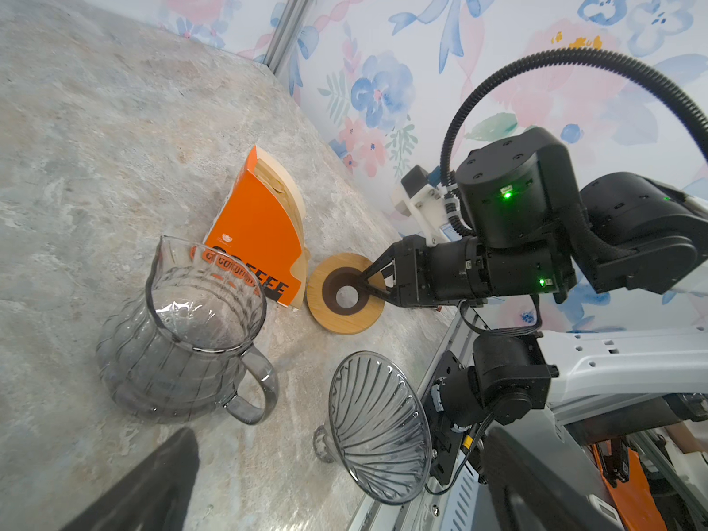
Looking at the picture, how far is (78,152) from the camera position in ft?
0.978

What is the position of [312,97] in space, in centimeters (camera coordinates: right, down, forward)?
(-10.7, -40.1, 76.3)

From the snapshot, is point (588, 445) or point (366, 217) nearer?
point (366, 217)

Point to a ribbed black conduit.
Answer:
(588, 52)

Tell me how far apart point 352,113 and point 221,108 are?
0.320 m

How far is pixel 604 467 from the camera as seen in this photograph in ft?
2.111

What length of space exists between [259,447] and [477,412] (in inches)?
10.72

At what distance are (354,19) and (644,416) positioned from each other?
936 millimetres

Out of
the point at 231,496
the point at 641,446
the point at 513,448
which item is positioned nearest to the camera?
the point at 513,448

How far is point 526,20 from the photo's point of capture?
52.0 cm

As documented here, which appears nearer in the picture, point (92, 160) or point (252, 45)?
point (92, 160)

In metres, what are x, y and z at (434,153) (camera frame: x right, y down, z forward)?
(0.172, -0.223, 0.650)

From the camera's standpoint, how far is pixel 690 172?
469mm

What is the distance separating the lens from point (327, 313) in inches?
14.48

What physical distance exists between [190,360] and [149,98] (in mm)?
399

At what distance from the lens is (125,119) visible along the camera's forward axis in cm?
36.0

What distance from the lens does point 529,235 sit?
234 millimetres

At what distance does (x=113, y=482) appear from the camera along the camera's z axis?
0.611 ft
